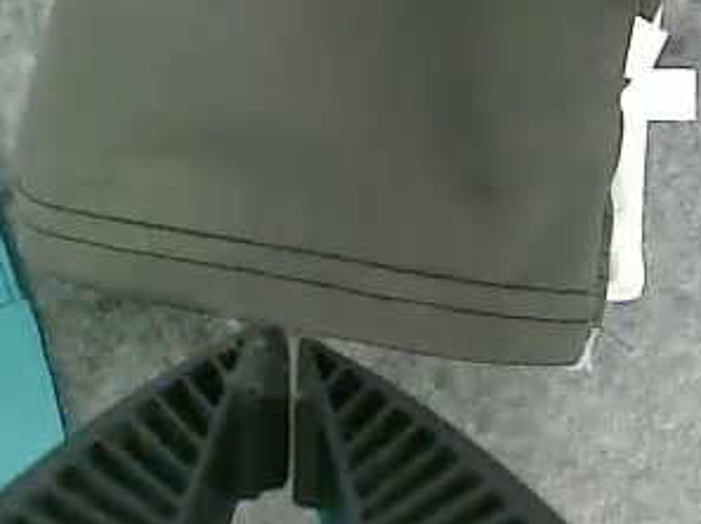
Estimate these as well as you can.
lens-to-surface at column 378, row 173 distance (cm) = 25.4
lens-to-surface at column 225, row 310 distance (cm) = 25.5
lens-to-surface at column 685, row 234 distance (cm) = 30.1
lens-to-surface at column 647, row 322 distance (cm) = 30.2
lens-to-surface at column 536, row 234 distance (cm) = 25.6
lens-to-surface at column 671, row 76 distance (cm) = 27.3
